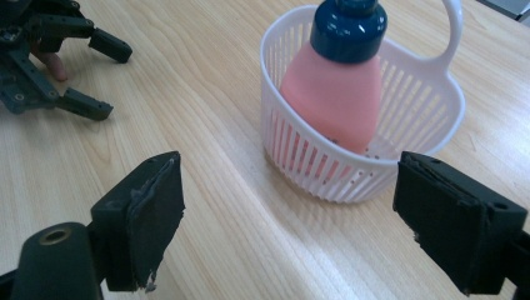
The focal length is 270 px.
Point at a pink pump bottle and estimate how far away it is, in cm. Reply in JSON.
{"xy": [330, 89], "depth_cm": 15.2}
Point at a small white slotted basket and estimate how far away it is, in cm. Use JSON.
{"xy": [343, 176], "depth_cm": 16.9}
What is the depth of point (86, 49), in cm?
32.9
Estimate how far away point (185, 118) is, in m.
0.271
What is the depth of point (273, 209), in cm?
22.0
